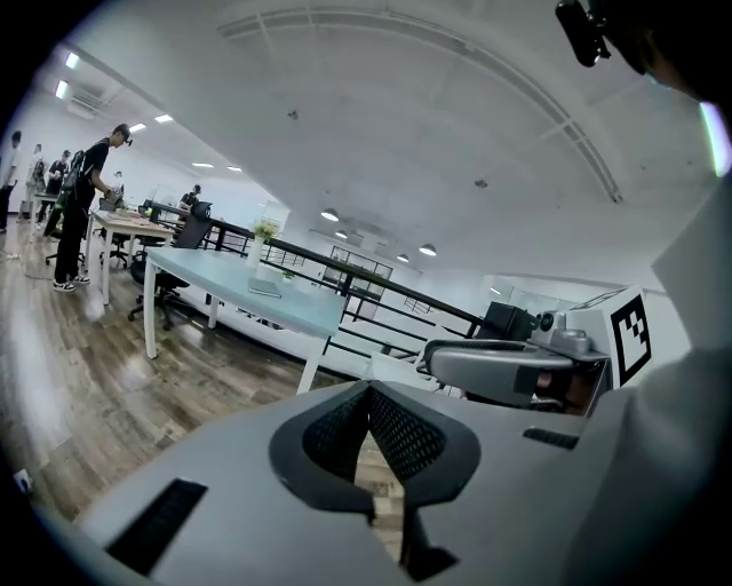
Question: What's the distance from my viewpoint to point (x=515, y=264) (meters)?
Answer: Close to 3.06 m.

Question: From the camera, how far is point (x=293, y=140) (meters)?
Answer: Point (x=293, y=140) sits about 2.83 m away.

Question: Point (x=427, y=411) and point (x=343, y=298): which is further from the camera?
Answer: It would be point (x=343, y=298).

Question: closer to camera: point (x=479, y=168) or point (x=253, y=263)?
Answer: Point (x=253, y=263) is in front.

